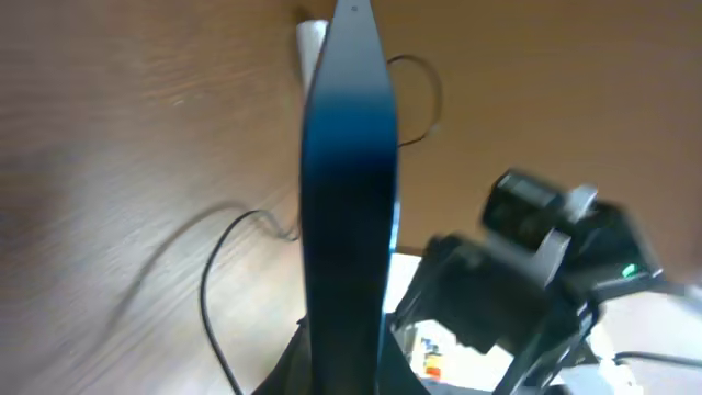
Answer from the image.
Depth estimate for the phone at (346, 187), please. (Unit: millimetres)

About 50 mm from the camera.

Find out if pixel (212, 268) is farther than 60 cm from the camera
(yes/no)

no

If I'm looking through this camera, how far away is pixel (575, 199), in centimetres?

Roughly 21.8 cm from the viewpoint.

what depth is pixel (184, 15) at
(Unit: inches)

The camera is 12.1 in from pixel (184, 15).

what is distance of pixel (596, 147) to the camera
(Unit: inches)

Roughly 29.2 in.

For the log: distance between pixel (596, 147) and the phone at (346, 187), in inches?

They're about 34.2 in apart.

